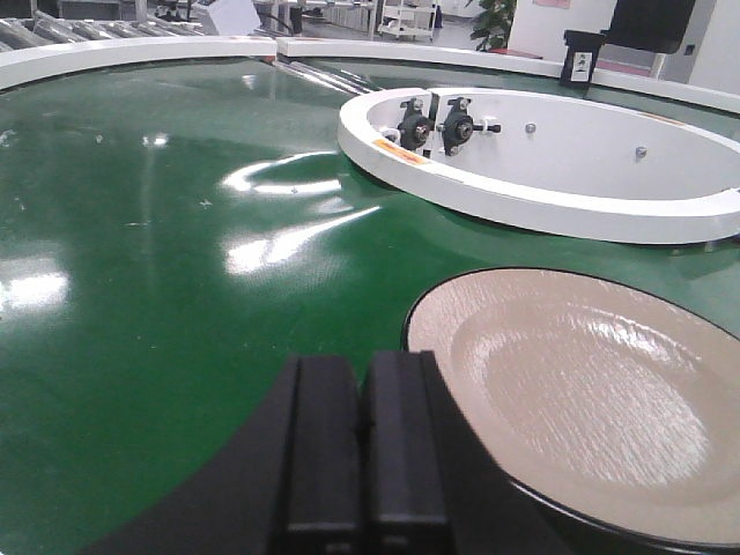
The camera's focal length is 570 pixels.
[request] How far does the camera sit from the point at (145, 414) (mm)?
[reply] 301 mm
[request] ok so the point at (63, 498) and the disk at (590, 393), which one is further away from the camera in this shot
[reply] The disk at (590, 393)
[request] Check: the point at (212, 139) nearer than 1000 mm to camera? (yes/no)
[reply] Yes
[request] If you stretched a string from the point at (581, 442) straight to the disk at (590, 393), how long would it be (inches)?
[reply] 1.6 in
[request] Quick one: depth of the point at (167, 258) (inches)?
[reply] 17.7 in
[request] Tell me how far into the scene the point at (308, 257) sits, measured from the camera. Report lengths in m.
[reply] 0.477 m
